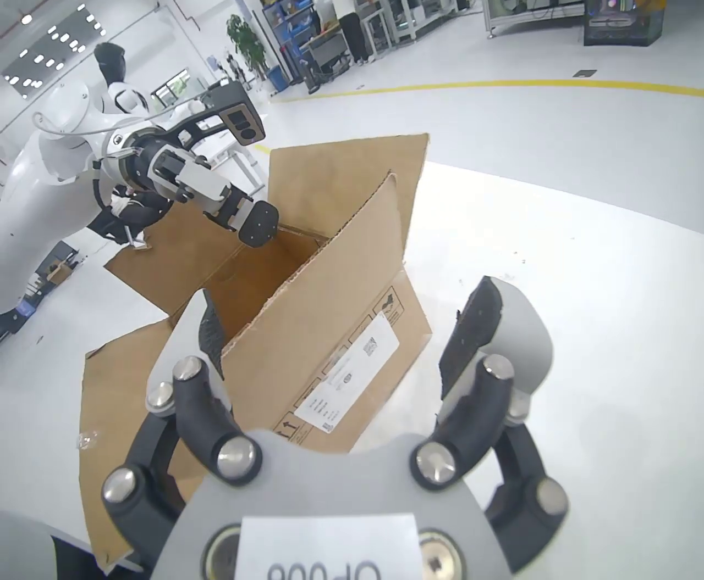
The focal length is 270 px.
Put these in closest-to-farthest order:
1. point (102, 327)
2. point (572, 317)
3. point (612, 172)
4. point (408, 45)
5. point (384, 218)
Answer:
point (384, 218) → point (572, 317) → point (612, 172) → point (102, 327) → point (408, 45)

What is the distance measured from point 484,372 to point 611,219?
0.455 metres

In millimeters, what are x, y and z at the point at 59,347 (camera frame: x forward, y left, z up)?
(2511, 2752, -633)

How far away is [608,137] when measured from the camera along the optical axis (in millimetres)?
1173

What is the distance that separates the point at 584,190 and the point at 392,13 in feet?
14.628

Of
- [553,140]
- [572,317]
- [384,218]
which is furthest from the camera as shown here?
[553,140]

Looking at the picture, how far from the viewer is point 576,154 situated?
1.208 metres

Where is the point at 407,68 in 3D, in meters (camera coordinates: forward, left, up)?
(3.185, -0.907, 2.742)

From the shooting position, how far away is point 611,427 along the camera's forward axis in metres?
0.227

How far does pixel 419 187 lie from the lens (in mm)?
575

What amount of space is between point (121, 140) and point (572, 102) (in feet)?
7.395

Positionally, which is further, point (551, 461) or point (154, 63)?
point (154, 63)

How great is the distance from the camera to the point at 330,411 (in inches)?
10.53

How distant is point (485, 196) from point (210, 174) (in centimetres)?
46.1

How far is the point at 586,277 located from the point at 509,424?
366 millimetres

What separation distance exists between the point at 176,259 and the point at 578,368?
52.2 centimetres

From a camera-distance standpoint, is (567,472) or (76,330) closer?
(567,472)

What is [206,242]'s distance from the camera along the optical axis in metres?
0.385

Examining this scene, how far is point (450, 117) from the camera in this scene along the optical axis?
197.9cm

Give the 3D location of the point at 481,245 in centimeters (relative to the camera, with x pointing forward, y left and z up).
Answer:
(41.4, -23.2, 6.1)

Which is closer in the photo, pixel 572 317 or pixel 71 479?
pixel 572 317

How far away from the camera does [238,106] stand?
0.888 ft

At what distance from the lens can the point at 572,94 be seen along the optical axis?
1.480 m
